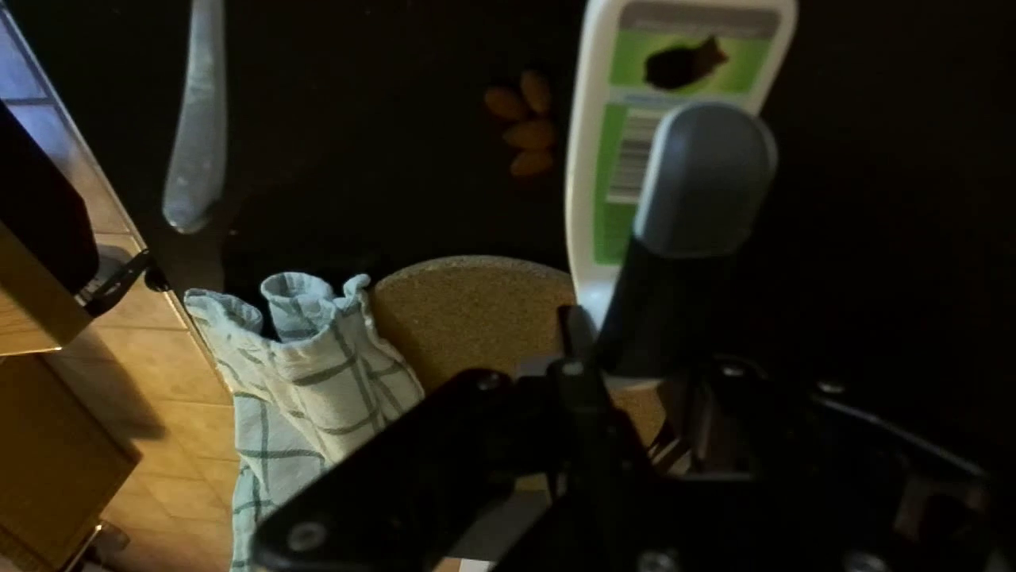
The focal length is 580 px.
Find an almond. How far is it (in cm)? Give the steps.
Location: (502, 100)
Edge pixels: (485, 93), (527, 114)
Apparent size = sqrt((527 - 485)^2 + (114 - 93)^2) = 47 px
Actual size ≈ 1.8 cm
Distance from the camera = focal length * actual size / apparent size = 580 * 1.8 / 47 = 22.2 cm
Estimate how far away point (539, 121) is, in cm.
22.3
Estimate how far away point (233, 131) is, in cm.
24.6
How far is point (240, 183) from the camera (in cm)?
26.4
